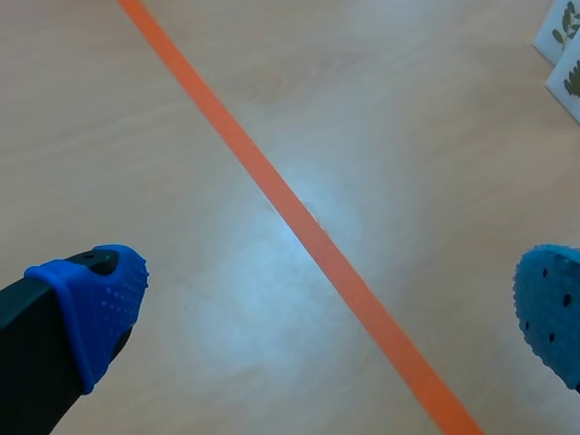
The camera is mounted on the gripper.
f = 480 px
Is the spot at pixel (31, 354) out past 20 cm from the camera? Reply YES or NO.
NO
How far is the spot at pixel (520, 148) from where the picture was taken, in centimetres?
Around 38.4 cm
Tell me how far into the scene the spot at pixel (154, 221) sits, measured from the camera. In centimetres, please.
Around 32.6 cm
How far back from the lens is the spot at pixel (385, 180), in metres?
Around 0.357 m
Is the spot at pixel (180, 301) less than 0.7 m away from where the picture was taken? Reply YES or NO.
YES
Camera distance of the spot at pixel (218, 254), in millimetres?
Around 314 mm
